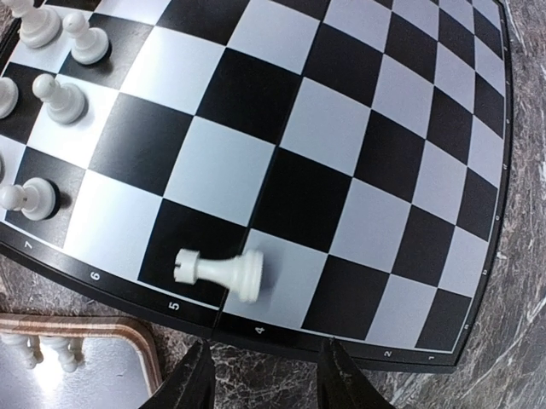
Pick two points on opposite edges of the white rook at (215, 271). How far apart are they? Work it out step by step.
Actual span ≈ 2.9 cm
Edge pixels: (175, 266), (260, 277)
Span in the image = √((260 - 175)² + (277 - 266)²) = 86 px
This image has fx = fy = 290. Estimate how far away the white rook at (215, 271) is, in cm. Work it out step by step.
Distance = focal length · actual span / span in the image = 290 · 2.9 / 86 = 9.8 cm
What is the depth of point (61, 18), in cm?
8.9
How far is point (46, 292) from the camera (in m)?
0.103
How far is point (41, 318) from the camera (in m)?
0.100
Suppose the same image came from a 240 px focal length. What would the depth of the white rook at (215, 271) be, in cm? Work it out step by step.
Distance = focal length · actual span / span in the image = 240 · 2.9 / 86 = 8.1 cm
